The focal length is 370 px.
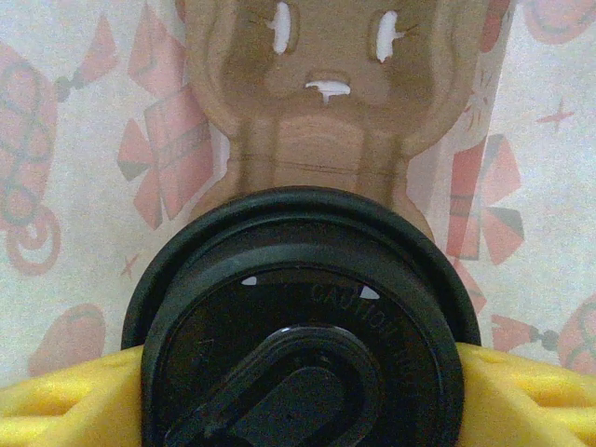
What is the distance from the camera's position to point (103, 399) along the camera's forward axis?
6.4 centimetres

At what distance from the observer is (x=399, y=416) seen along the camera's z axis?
8.0 centimetres

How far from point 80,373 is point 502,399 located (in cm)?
8.1

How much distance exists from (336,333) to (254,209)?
0.114ft

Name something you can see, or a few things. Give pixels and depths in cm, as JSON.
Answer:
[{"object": "black-lidded coffee cup", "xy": [298, 307], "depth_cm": 7.5}]

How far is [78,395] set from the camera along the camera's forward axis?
7.1cm

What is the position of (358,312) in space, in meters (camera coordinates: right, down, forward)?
(0.012, 0.018, 0.075)

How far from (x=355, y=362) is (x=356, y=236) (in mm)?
27

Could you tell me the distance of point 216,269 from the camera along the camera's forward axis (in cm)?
7.4

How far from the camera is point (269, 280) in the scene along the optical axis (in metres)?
0.074

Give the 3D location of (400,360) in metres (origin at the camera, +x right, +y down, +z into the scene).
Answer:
(0.022, 0.029, 0.077)

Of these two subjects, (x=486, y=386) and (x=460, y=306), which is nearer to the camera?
(x=486, y=386)

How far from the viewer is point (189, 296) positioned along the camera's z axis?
74 millimetres

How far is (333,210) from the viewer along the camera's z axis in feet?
0.289

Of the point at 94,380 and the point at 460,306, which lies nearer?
the point at 94,380

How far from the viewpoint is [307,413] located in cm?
7.8
